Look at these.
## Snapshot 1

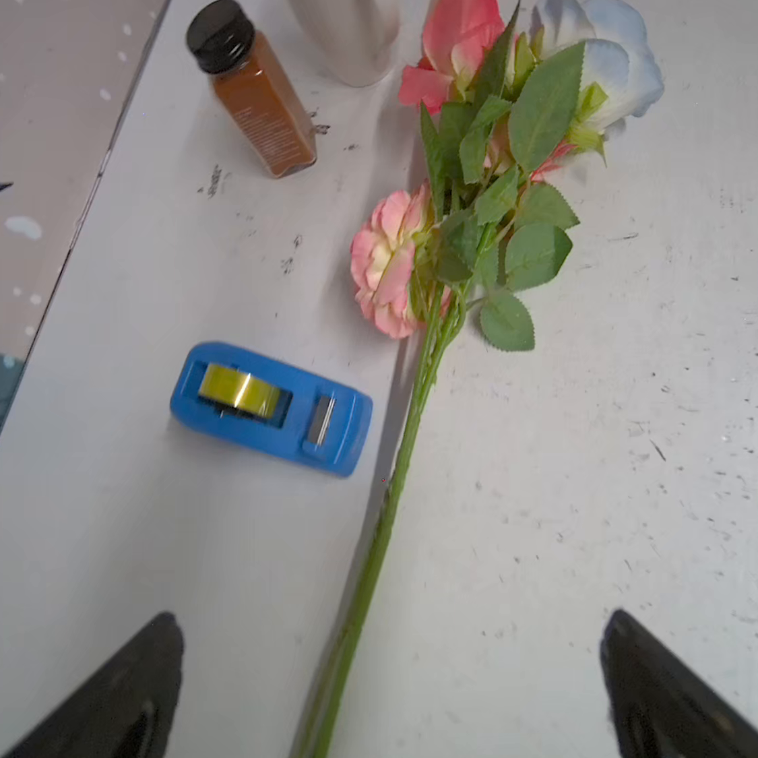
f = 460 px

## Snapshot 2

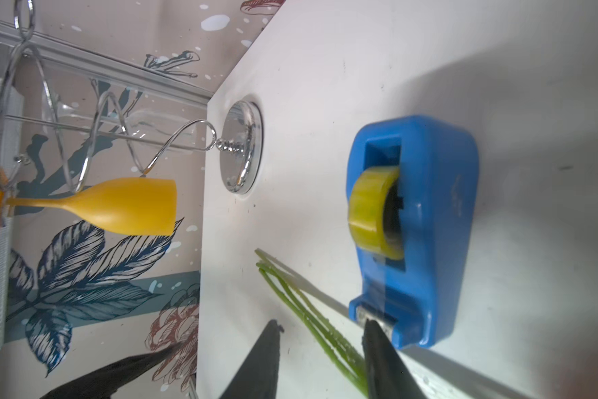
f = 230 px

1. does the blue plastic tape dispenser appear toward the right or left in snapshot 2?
right
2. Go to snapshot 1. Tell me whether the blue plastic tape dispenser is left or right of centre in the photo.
left
